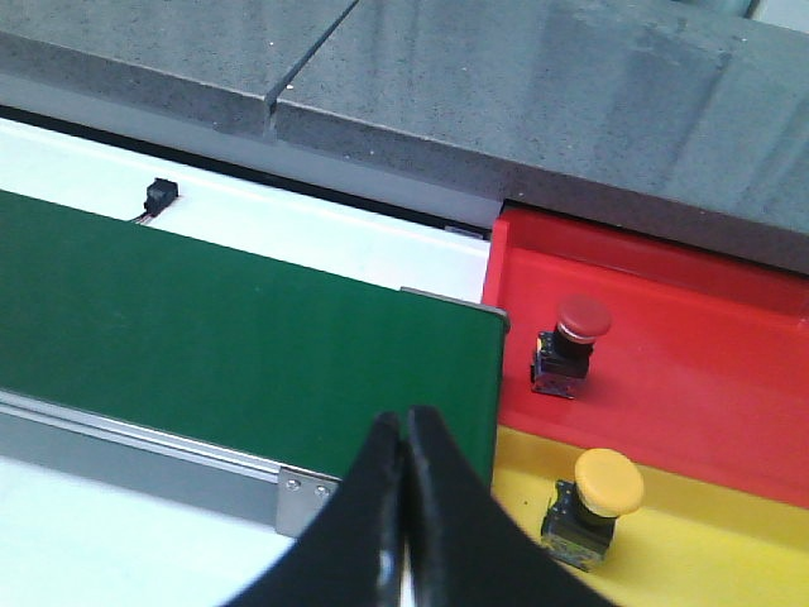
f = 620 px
gripper line to the yellow button @ (608, 479), vertical (wrist cam) (inches; positive means up): -6
end effector lateral offset to the red button @ (585, 316) (inches; positive means right): 5
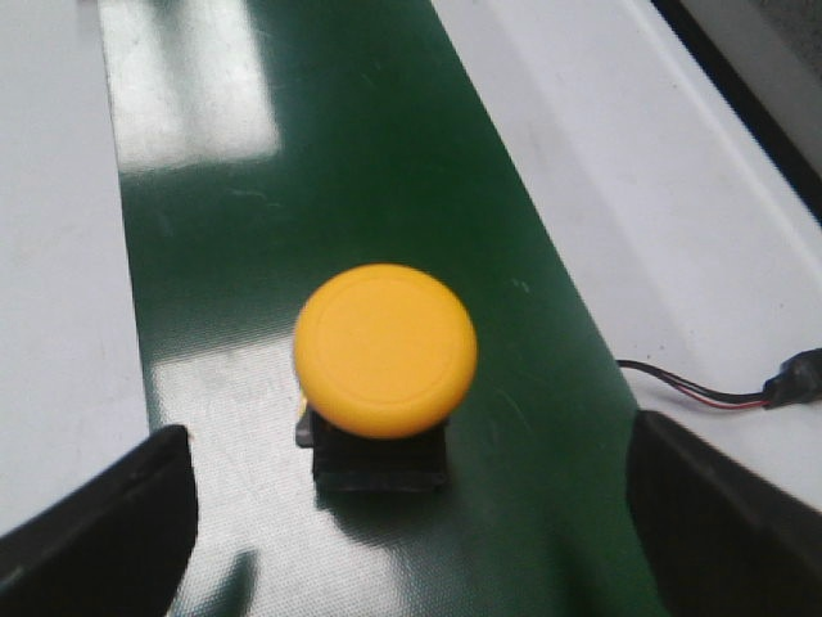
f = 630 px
end effector lateral offset to the black connector @ (798, 384) (inches; use signs: + is right): 6
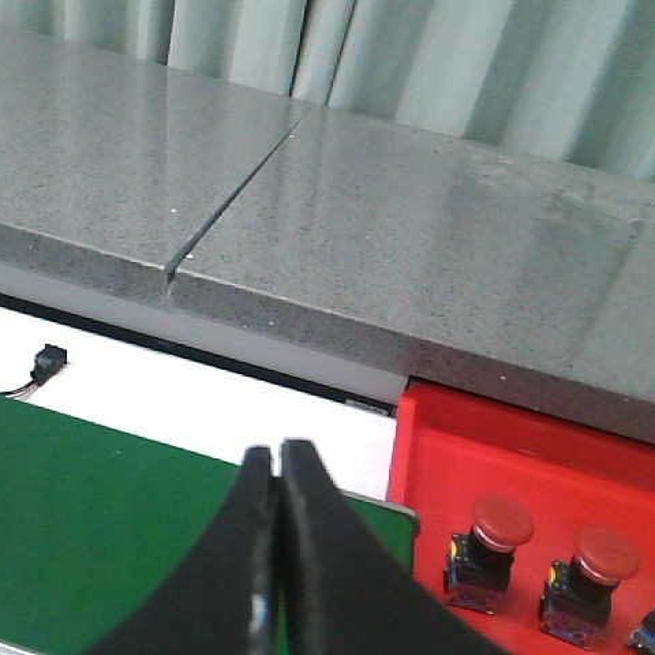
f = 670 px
end effector lateral offset to the round red button cap @ (603, 551) (inches; use signs: + is right): 8
